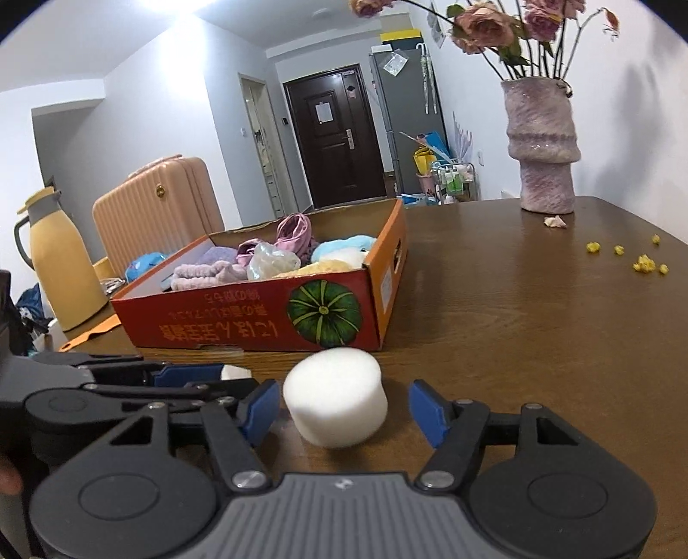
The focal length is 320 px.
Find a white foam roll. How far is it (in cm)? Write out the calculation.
Pixel: (335, 398)
Edge pixels: (288, 408), (382, 388)
Size in pixels = sqrt((382 - 288)**2 + (408 - 388)**2) = 96 px
Real size ~ 5.4 cm
Depth = focal length * real size / size in pixels = 320 * 5.4 / 96 = 18.0 cm
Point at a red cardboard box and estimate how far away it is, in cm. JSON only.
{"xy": [309, 313], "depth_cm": 24.1}
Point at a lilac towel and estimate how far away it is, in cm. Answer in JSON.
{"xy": [295, 233], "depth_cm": 40.2}
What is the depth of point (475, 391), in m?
0.188
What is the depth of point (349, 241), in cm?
37.9
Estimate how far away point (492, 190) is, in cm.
151.3
